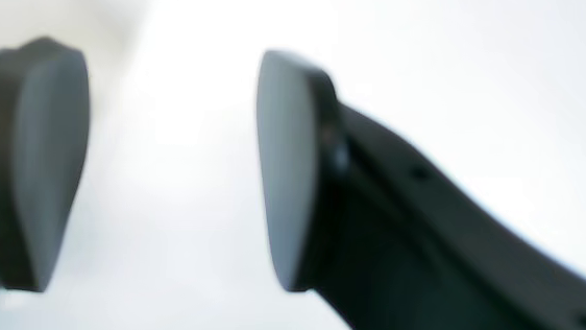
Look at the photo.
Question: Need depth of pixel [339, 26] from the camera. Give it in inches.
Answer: It's 7.1 in away.

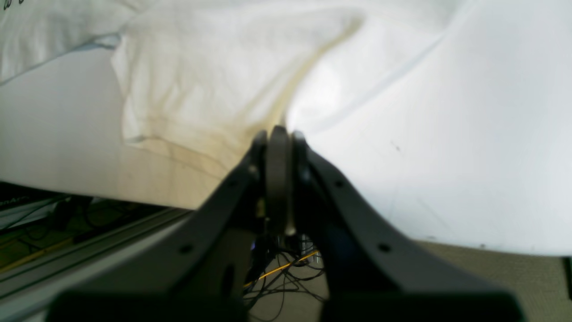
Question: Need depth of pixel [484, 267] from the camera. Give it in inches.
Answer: It's 28.7 in away.

